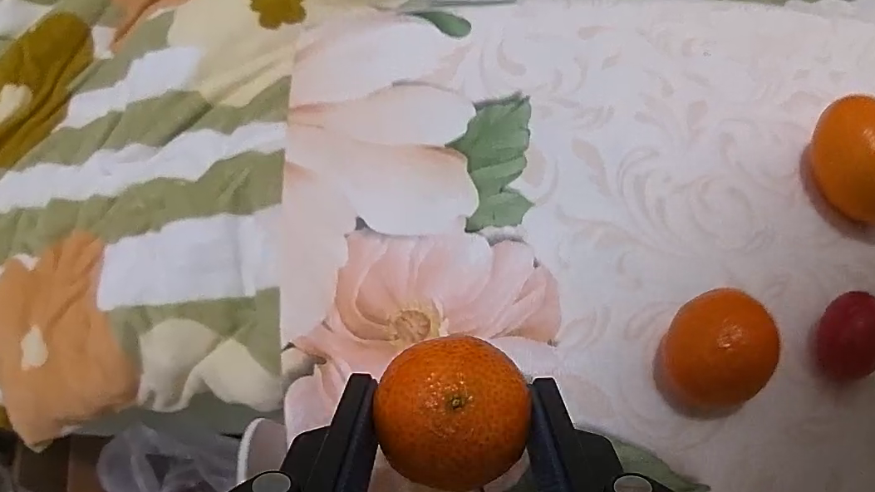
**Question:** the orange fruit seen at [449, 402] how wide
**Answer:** 3.2 centimetres.

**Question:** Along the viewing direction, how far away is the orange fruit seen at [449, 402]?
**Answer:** 9.7 centimetres.

